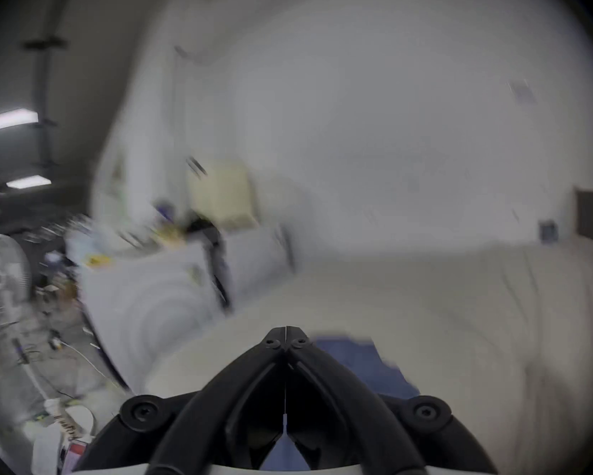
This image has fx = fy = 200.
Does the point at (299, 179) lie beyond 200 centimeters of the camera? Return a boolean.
false
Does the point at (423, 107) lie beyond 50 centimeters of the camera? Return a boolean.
true
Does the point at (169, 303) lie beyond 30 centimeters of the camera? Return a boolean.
true
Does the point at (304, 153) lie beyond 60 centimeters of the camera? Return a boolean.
true
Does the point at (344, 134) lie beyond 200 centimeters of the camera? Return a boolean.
false
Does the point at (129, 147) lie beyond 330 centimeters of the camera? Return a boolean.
false
